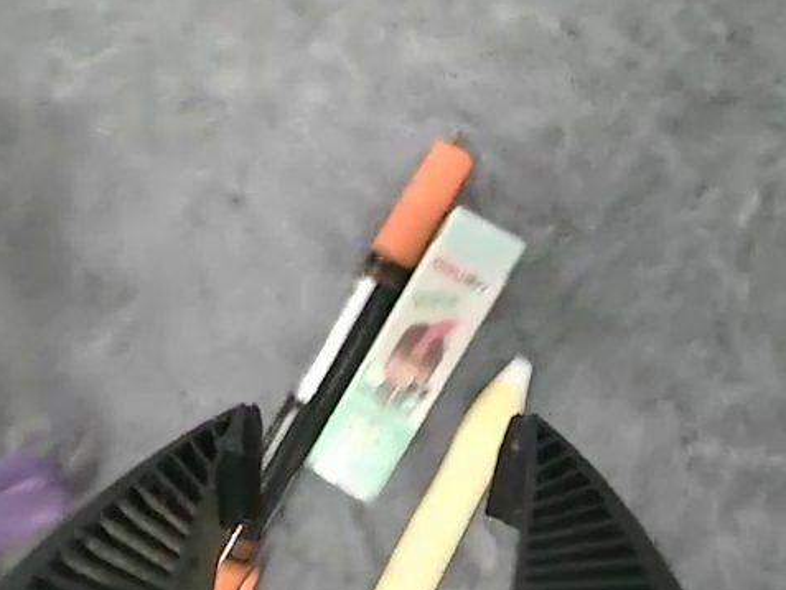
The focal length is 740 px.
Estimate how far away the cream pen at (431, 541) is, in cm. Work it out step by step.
Real size ≈ 1.1 cm
Opposite edges: (405, 527), (454, 554)
Size in the image = sqrt((454 - 405)^2 + (554 - 527)^2) = 56 px
Distance from the camera = focal length * real size / size in the image = 740 * 1.1 / 56 = 14.5 cm
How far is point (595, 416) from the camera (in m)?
0.157
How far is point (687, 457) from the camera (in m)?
0.153
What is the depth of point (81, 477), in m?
0.182
